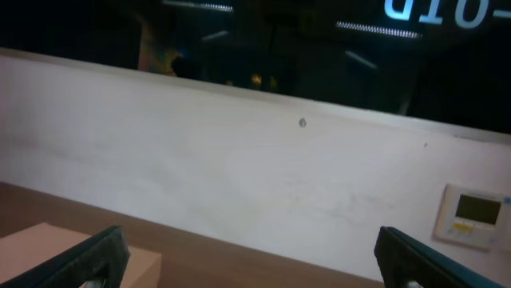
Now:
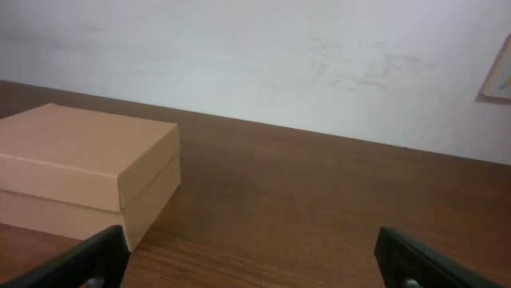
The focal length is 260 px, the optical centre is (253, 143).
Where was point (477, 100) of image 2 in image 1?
[432, 239]
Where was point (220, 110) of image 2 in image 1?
[200, 228]
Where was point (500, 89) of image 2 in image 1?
[448, 232]
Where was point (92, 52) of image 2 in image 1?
[90, 163]
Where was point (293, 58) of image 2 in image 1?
[271, 188]
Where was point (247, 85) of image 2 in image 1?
[228, 207]
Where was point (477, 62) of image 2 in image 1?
[424, 206]
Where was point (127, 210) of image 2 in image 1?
out of view
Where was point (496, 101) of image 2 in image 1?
[447, 241]
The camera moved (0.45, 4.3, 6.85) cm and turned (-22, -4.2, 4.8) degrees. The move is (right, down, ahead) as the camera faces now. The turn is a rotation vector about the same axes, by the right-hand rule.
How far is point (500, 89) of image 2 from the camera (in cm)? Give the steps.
Same point in image 1: (448, 232)
Lens distortion: small
Corrected for the turn = (448, 232) rotated by (22, 4.2, -4.8) degrees = (473, 114)
Shift in x = 473 - 500 = -27 px
Pixels from centre = 473 - 253 = 220 px
Depth = (focal length × move right - pixels from centre × move ahead) / shift = (260 × 0.45 - 220 × 6.85) / (-27) = (117 - 1507) / (-27) = -1390 / (-27) = 51.5 cm
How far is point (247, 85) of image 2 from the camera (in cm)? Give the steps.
Same point in image 1: (228, 207)
Lens distortion: small
Corrected for the turn = (228, 207) rotated by (22, 4.2, -4.8) degrees = (249, 107)
Shift in y = 107 - 85 = 22 px
Pixels from centre = 107 - 143 = -36 px
Depth = (focal length × move down - pixels from centre × move ahead) / shift = (260 × 4.3 - (-36) × 6.85) / 22 = (1118 - (-246.6)) / 22 = 1364.6 / 22 = 62.0 cm
